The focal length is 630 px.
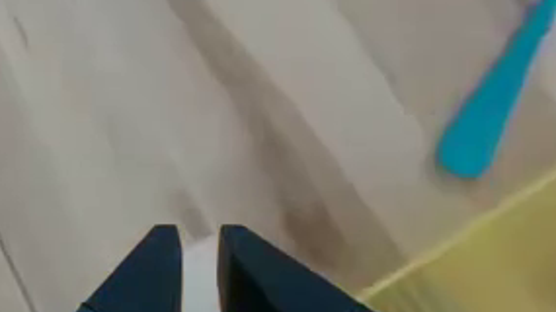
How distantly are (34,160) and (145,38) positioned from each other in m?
0.073

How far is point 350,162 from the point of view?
0.254 meters

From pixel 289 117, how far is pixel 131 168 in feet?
0.225

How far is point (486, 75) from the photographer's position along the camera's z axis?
252mm

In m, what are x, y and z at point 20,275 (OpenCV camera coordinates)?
(-0.112, 0.053, 0.264)

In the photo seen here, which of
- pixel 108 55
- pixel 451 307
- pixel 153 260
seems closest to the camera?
pixel 153 260

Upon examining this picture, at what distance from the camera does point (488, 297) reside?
0.244m

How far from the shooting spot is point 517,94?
0.249m

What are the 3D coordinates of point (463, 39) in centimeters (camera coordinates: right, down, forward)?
(6.7, -4.3, 25.4)

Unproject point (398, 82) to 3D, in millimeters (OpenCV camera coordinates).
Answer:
(44, -28, 255)

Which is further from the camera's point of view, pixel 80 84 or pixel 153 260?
pixel 80 84

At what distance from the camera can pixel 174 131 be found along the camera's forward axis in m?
0.263

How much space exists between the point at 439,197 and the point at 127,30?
14.3 centimetres

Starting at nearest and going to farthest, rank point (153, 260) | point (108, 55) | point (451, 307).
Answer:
1. point (153, 260)
2. point (451, 307)
3. point (108, 55)

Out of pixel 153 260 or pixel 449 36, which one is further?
pixel 449 36

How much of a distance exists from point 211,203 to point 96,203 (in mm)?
50

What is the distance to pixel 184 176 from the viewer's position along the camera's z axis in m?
0.260

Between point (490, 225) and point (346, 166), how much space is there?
54 millimetres

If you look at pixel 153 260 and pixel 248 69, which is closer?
pixel 153 260

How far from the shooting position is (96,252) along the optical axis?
0.857ft

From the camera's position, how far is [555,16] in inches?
9.89

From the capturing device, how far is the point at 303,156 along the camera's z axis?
25.6 centimetres

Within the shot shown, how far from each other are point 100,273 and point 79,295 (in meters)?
0.013
